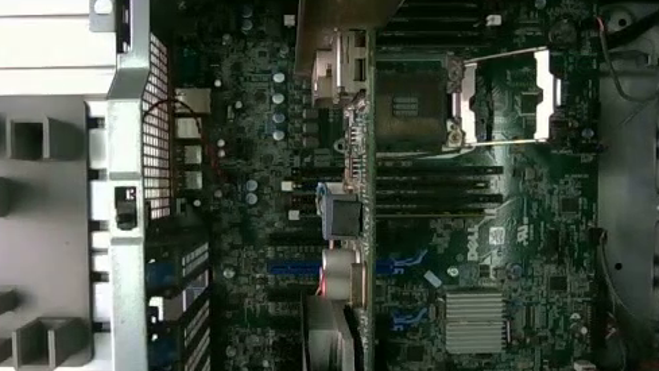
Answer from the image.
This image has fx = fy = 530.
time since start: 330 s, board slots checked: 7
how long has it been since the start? 330 s
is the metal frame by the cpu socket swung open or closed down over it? swung open
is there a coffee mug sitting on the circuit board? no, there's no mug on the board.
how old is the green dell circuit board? i can't tell its age from the photo.
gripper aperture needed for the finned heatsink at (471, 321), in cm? 4.3 cm.
